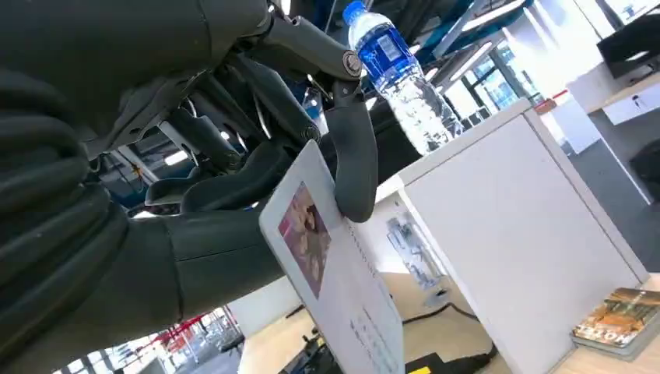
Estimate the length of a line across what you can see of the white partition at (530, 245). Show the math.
True span ≈ 22.2 cm
Opposite edges: (461, 136), (579, 321)
Apparent span = √((579 − 461)² + (321 − 136)²) = 219 px
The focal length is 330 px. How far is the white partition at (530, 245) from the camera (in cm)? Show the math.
Depth = focal length × true span / apparent span = 330 × 22.2 / 219 = 33.5 cm
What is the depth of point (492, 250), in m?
0.33
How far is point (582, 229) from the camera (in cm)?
35.3
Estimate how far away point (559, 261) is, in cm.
34.1
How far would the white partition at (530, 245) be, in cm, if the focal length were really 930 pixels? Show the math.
Depth = focal length × true span / apparent span = 930 × 22.2 / 219 = 94.3 cm
